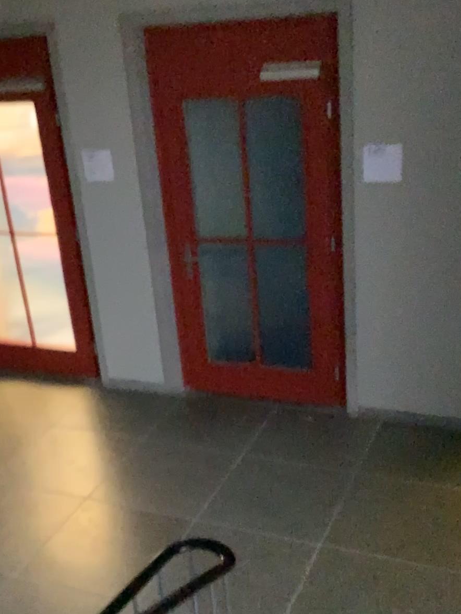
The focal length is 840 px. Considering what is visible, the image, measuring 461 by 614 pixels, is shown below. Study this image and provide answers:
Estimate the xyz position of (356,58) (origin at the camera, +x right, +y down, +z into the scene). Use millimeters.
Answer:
(668, -1318, 4519)

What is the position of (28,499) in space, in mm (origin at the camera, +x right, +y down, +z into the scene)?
(-1156, 1104, 4716)

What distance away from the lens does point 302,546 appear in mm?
4114

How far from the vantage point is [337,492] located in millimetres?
4536

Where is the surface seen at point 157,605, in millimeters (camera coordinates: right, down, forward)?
(-191, 780, 2157)

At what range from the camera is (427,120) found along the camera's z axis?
4.51 meters

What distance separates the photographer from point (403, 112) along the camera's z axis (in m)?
4.54

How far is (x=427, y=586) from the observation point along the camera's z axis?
12.5 ft

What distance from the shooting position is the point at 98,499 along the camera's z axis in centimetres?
466

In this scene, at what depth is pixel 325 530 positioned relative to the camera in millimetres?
4218

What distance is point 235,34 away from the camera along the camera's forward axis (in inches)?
189

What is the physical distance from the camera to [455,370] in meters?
4.95
